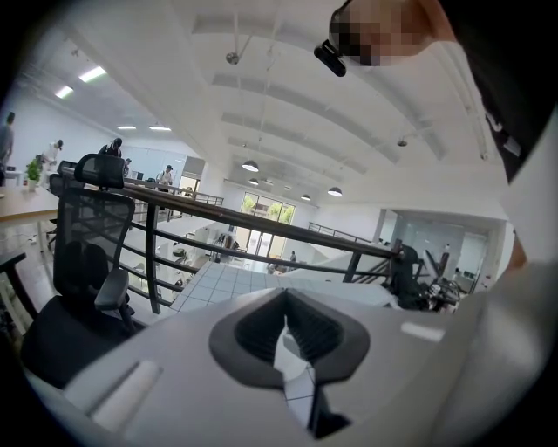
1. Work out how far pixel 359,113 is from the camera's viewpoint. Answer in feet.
7.3 feet
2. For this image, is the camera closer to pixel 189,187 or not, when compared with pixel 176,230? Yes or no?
no
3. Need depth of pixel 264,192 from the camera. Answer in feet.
21.1 feet
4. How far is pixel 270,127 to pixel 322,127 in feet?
5.5 feet
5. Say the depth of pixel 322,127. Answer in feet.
10.3 feet
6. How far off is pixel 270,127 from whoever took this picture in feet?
12.4 feet
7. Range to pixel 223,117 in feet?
11.0 feet
